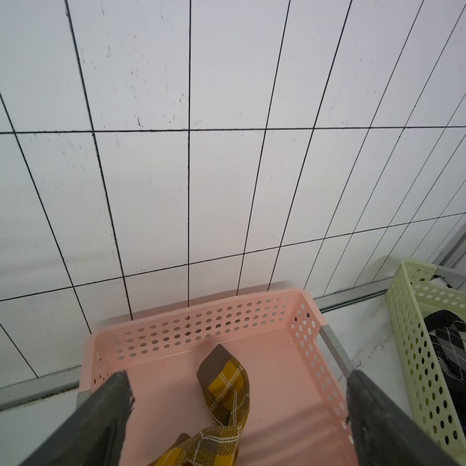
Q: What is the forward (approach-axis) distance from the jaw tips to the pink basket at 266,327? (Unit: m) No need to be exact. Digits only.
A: 0.24
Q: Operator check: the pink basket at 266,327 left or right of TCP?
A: right
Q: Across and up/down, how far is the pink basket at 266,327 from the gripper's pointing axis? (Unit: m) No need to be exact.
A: right by 0.06, down by 0.22
